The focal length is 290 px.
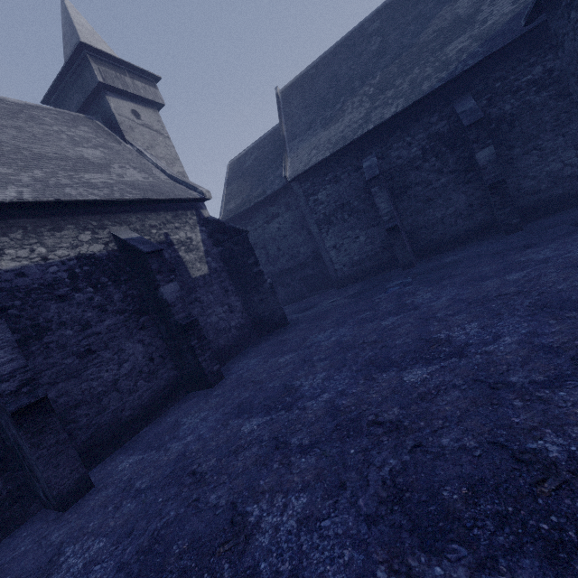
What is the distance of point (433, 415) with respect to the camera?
3.92 m

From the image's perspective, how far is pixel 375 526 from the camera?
9.23ft

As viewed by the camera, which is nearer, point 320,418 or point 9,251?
point 320,418

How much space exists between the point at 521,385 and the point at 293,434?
11.1 feet

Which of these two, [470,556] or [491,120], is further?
[491,120]

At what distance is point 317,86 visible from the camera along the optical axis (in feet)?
56.5

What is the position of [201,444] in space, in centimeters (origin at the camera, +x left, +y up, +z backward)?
(180, -321, -596)

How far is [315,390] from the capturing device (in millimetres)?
6098

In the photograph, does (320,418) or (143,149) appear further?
(143,149)

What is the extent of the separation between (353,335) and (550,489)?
5.92 meters

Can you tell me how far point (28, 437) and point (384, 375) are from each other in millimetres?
6973

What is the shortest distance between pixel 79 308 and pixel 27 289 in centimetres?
121

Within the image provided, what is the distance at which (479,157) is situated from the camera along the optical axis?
11.8 meters

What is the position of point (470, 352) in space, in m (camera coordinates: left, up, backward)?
(-3.13, -1.10, -4.97)

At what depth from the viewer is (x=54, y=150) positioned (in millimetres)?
10453

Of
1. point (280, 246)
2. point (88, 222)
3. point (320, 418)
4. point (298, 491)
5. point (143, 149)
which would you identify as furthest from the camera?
point (280, 246)

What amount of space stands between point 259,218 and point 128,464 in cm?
1539

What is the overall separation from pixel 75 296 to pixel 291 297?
13287 millimetres

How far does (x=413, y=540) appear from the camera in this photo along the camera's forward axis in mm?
2557

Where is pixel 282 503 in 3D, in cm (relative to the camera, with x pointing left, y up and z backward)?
(8, -266, -359)

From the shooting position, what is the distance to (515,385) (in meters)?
3.81

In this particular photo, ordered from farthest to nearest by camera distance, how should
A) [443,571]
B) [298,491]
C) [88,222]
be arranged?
1. [88,222]
2. [298,491]
3. [443,571]

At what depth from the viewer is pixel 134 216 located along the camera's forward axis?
33.9 feet
